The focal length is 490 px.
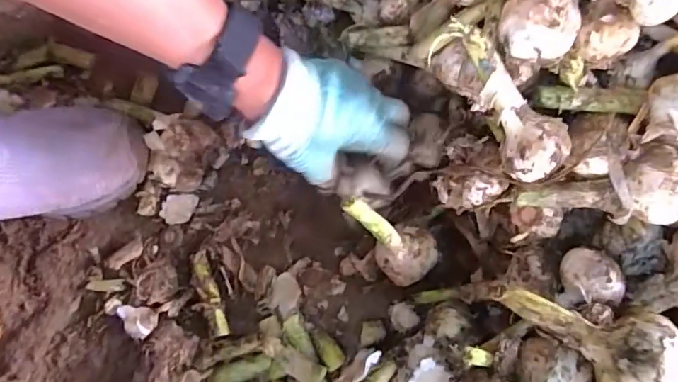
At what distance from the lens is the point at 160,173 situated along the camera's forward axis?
43.6 centimetres

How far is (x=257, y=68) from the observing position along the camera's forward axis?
1.059 ft

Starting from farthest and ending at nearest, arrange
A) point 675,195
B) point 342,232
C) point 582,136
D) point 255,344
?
point 342,232
point 255,344
point 582,136
point 675,195

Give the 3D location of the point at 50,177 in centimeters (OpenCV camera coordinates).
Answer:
(-22.0, -1.0, 41.0)

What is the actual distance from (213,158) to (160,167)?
43 mm

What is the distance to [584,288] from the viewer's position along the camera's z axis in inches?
12.22

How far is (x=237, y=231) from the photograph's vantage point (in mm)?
434

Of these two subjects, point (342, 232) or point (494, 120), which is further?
point (342, 232)

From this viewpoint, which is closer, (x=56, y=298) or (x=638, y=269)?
(x=638, y=269)

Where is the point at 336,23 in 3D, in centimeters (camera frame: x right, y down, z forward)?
(0.0, -16.6, 49.8)

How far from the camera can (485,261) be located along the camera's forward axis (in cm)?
38.0

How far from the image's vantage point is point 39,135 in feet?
1.377

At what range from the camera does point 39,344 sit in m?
0.423

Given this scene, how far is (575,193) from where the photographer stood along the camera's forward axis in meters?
0.316

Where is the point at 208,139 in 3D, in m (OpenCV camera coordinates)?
(-0.113, -0.045, 0.454)

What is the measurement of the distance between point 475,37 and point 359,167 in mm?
133

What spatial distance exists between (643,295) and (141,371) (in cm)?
38.2

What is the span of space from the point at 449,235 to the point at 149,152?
0.869 feet

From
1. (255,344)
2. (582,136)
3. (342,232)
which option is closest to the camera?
(582,136)

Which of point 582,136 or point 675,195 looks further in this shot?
point 582,136

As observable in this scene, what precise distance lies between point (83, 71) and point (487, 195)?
39.8 centimetres

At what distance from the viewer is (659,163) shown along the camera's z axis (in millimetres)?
289

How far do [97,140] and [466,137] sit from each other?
29.4 cm
